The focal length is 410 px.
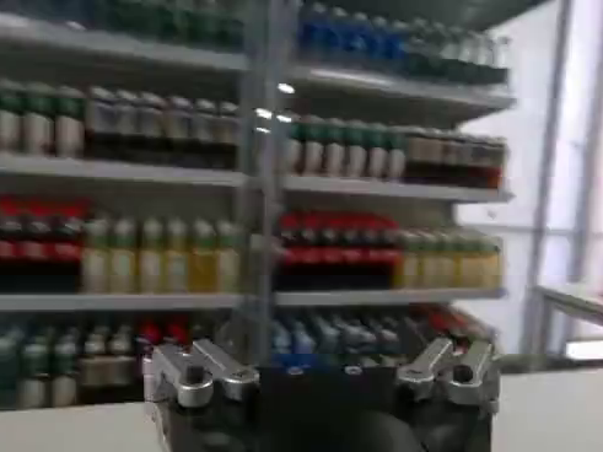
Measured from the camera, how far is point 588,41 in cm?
239.8

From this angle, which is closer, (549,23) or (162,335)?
(162,335)

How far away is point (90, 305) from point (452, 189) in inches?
47.44

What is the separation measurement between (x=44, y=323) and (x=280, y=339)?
73.3 cm

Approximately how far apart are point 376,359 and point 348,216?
0.495 metres

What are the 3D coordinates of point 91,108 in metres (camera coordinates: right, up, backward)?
(-0.574, 0.320, -1.092)

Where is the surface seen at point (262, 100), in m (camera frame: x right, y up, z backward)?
(-0.111, 0.351, -1.136)

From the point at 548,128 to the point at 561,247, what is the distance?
1.378 meters

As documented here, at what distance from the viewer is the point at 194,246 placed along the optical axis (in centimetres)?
120.2

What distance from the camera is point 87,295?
1.079m

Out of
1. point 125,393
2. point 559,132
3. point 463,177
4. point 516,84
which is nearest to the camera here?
point 125,393

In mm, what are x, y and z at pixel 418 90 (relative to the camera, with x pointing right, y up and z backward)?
(407, 474, -1430)

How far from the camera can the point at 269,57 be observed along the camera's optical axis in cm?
111.6

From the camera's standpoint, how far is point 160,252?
1.154 meters

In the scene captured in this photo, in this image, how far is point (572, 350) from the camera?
2486 millimetres

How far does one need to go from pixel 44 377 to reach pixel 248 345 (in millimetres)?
555

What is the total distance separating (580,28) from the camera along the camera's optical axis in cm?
236.9

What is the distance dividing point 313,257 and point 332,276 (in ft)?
0.343

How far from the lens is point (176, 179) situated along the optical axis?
3.763ft

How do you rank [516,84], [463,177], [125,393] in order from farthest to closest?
[516,84] → [463,177] → [125,393]

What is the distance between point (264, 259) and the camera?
3.639 feet

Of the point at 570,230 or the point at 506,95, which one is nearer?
the point at 506,95
